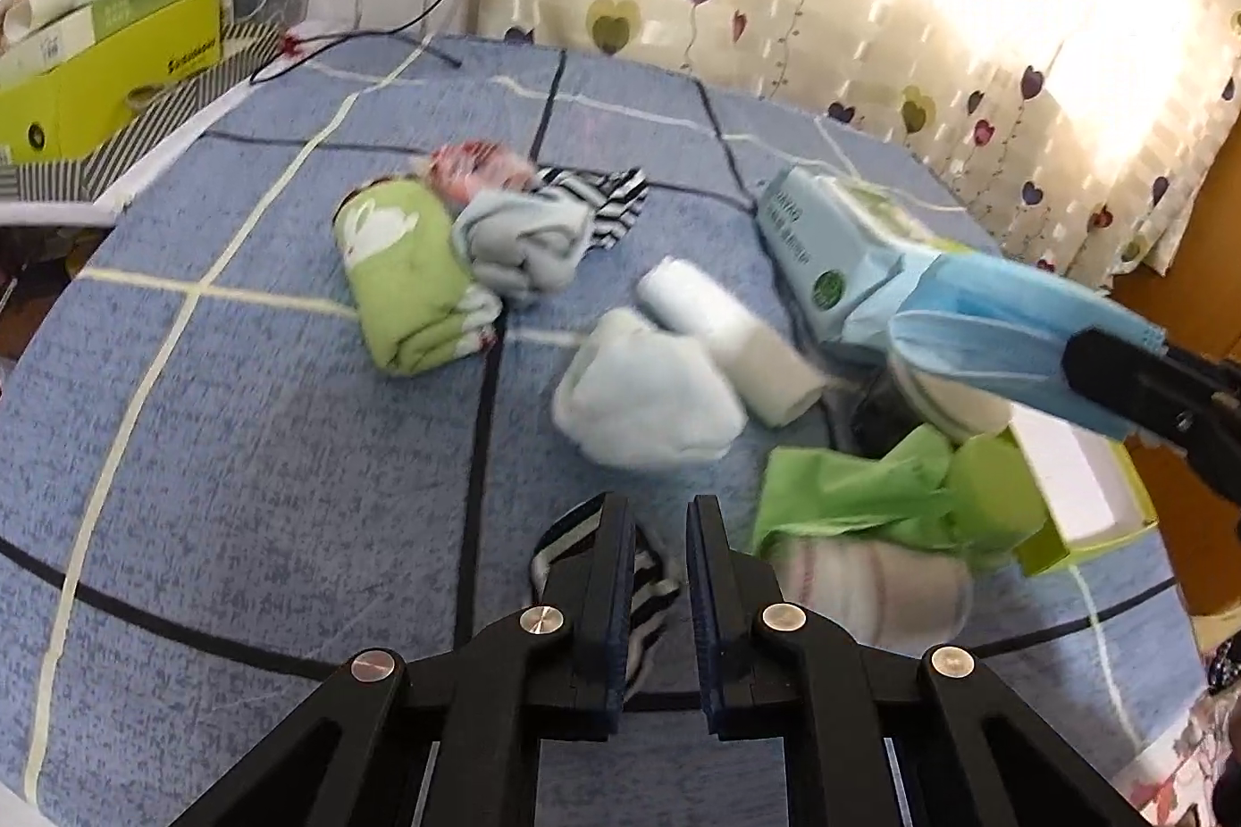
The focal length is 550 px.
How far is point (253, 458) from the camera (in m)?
0.167
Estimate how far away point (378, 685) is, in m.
0.060
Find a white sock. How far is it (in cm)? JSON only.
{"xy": [649, 390], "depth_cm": 18.8}
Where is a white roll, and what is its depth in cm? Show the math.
Location: (730, 337)
Opposite edges: (650, 270), (806, 411)
Size in pixels = sqrt((806 - 650)^2 + (411 - 270)^2) = 210 px
Real size ≈ 10.4 cm
Depth = focal length * real size / size in pixels = 550 * 10.4 / 210 = 27.2 cm
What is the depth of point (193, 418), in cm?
16.6
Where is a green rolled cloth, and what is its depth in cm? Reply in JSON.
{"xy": [408, 292], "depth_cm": 20.9}
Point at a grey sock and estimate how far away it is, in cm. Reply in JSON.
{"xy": [524, 238], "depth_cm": 21.1}
